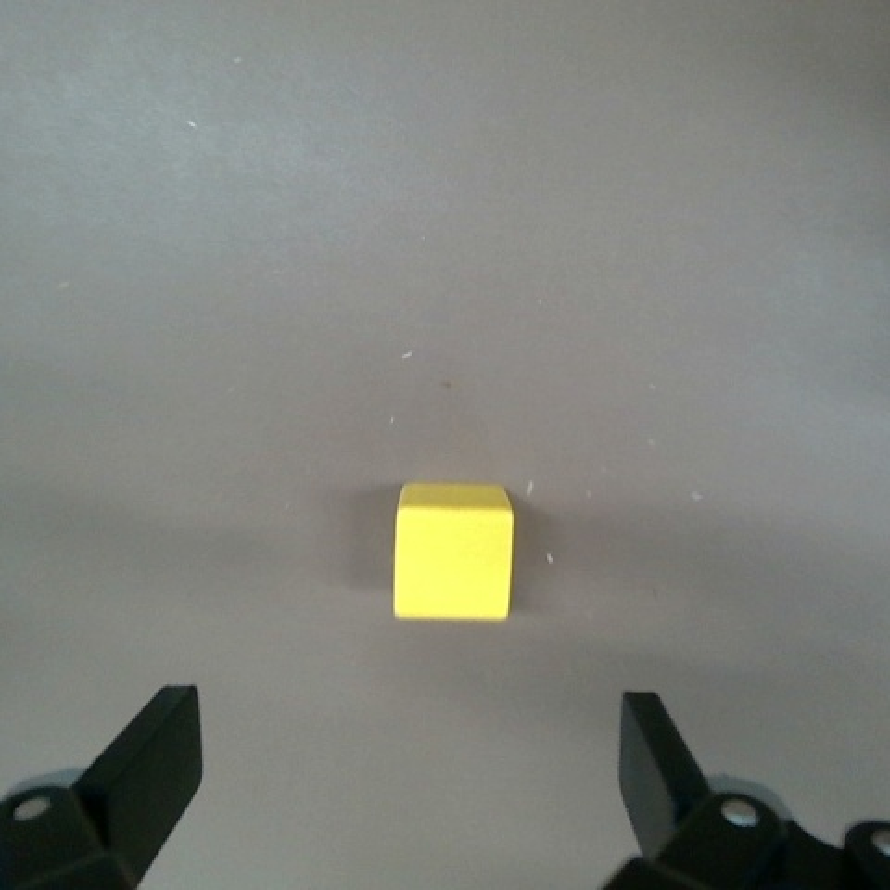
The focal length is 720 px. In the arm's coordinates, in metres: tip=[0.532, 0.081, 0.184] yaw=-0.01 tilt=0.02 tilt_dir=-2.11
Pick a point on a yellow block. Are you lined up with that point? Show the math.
Yellow block: at (453, 529)
Spot straight below the gripper: (439, 544)
Error right in the image ≈ 0.006 m
Error up in the image ≈ 0.007 m
Image right, in the arm's axes = (cos(yaw), sin(yaw)) = (cos(-0.01), sin(-0.01)) = (1.000, -0.010)
Image up, in the arm's axes = (-sin(yaw), cos(yaw)) = (0.010, 1.000)
Move = error right * image right + error up * image up = 0.006 * (1.000, -0.010) + 0.007 * (0.010, 1.000) = (0.006, 0.007) m
Target = tip + move = (0.532, 0.081) + (0.006, 0.007) = (0.538, 0.088) m
Distance to move = sqrt(0.006^2 + 0.007^2) = 0.009 m
Lined up (within 0.02 m)? 0.009 < 0.02, so yes
